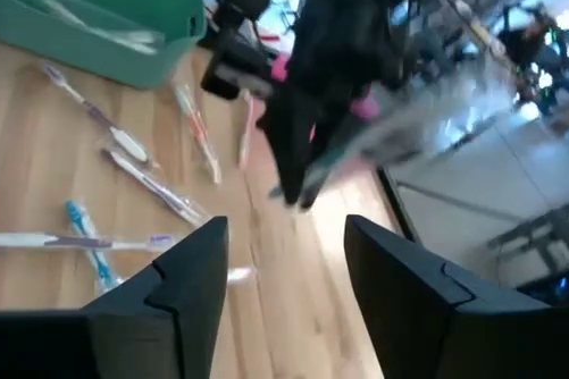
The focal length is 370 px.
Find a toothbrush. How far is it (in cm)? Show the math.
Position in the image: (124, 140)
Endpoints: (43, 67), (154, 166)
Span in pixels = sqrt((154 - 43)^2 + (166 - 67)^2) = 149 px
Real span ≈ 18.4 cm
Depth = focal length * real span / span in pixels = 370 * 18.4 / 149 = 45.7 cm
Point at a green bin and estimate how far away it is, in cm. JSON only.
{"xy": [122, 0], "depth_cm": 58.2}
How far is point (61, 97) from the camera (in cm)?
45.9
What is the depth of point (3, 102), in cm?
41.2
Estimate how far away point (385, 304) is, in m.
0.08
